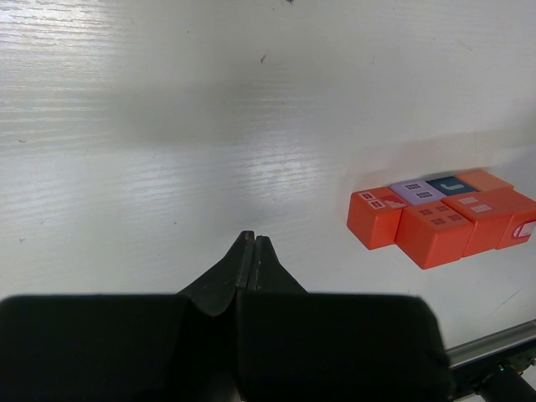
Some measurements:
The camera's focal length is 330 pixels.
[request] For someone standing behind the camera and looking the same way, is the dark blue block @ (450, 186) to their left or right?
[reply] Right
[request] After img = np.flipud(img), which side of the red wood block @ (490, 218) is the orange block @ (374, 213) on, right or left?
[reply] Left
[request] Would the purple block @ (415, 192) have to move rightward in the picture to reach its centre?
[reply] No
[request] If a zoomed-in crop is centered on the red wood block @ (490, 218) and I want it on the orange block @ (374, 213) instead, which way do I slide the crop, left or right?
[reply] Left
